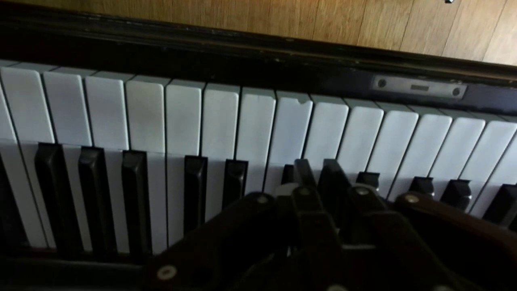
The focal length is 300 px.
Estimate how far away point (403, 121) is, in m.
0.194
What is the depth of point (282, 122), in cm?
19.2
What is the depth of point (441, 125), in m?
0.196
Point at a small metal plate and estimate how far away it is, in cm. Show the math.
Location: (386, 83)
Endpoints: (372, 82), (464, 92)
Apparent span = sqrt((464 - 372)**2 + (92 - 82)**2) = 93 px
Physical span ~ 6.6 cm
Depth = focal length * physical span / apparent span = 300 * 6.6 / 93 = 21.3 cm
